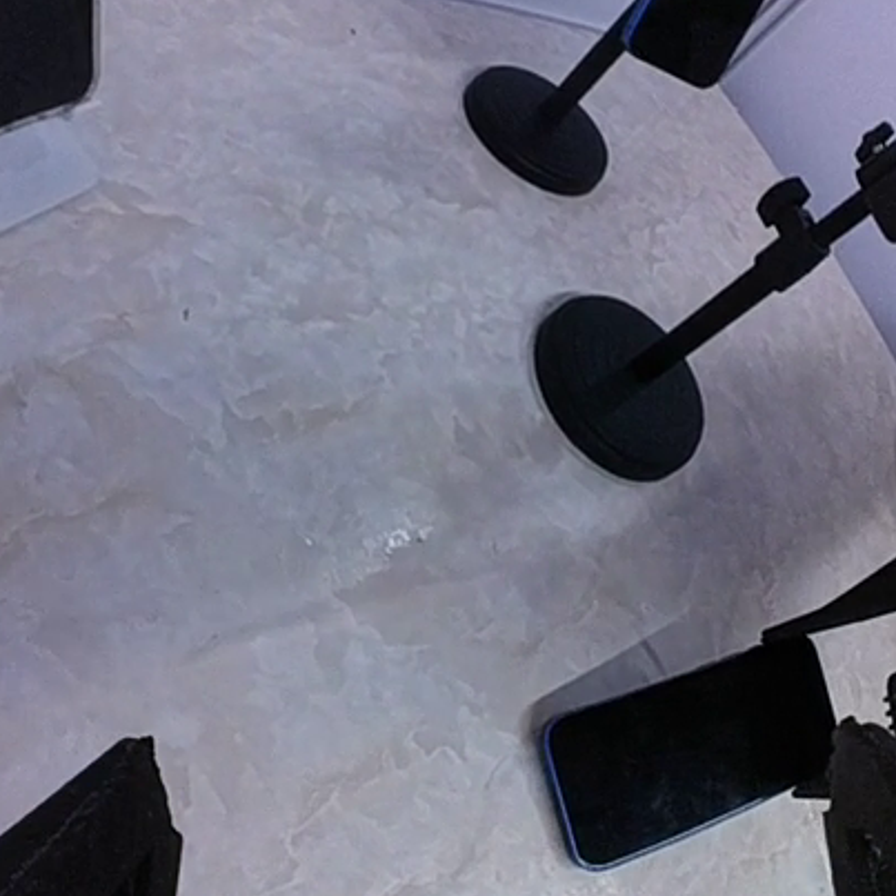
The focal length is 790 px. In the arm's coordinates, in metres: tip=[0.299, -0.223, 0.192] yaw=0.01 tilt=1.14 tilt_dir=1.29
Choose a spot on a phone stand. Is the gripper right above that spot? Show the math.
Phone stand: at (616, 383)
Going straight down, the gripper lands at: (203, 821)
Gap right in the image ≈ 0.181 m
Gap up in the image ≈ 0.229 m
Image right, in the arm's axes = (cos(yaw), sin(yaw)) = (cos(0.01), sin(0.01)) = (1.000, 0.010)
Image up, in the arm's axes = (-sin(yaw), cos(yaw)) = (-0.010, 1.000)
Move = gap right × image right + gap up × image up = 0.181 × (1.000, 0.010) + 0.229 × (-0.010, 1.000) = (0.179, 0.231) m
New position = tip + move = (0.299, -0.223) + (0.179, 0.231) = (0.478, 0.008) m
Distance to move = √(0.179² + 0.231²) = 0.292 m
Lined up (within 0.02 m)? 0.292 ≥ 0.02, so no
